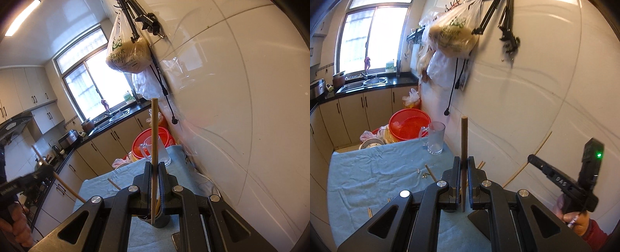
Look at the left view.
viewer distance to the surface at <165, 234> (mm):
281
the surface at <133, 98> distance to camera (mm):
2009
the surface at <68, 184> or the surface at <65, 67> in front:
surface at <68, 184>
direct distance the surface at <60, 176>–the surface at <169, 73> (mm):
1556
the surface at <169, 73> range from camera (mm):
445
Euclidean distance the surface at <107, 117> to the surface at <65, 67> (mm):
1469
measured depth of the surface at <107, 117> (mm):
2011
